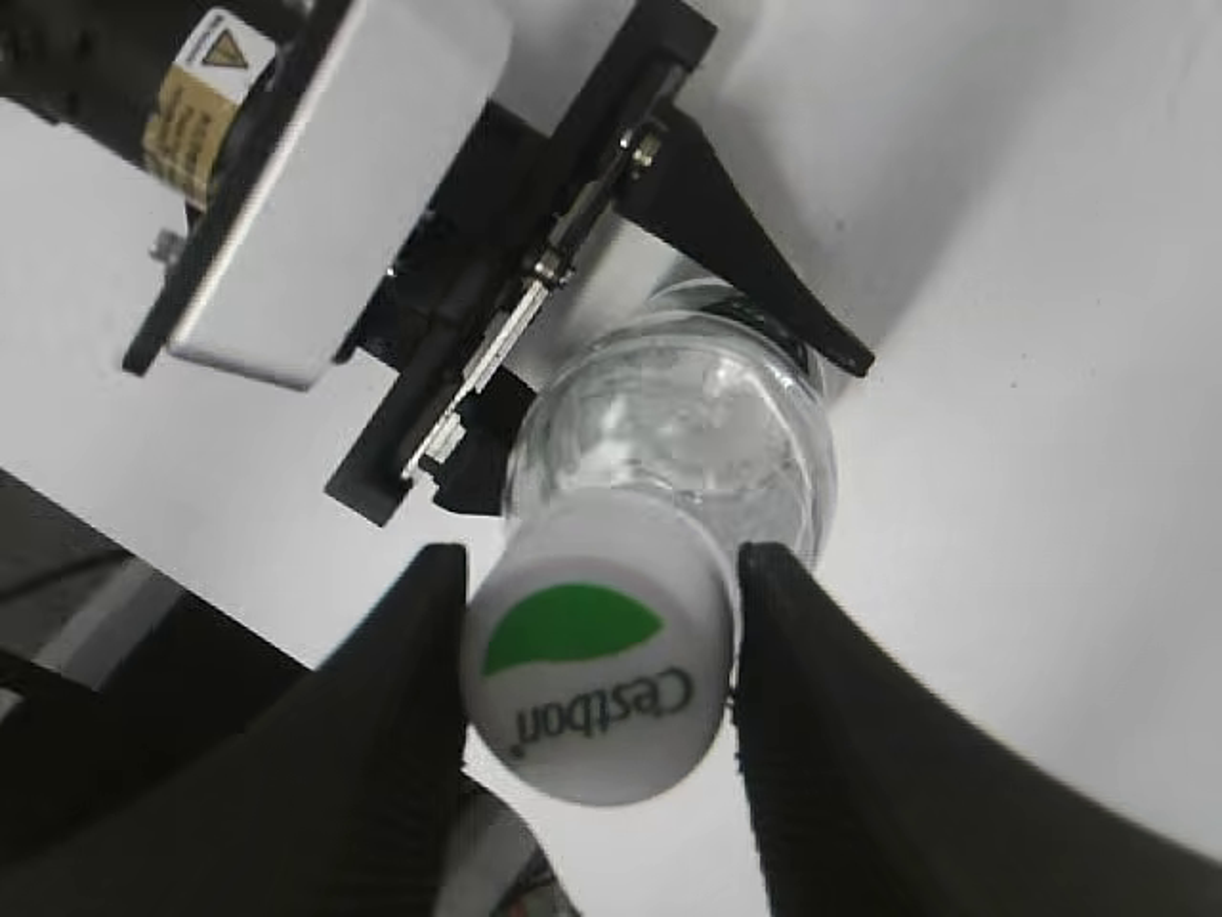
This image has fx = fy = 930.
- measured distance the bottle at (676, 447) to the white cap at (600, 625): 4.8cm
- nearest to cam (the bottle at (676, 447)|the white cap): The white cap
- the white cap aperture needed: 2.9cm
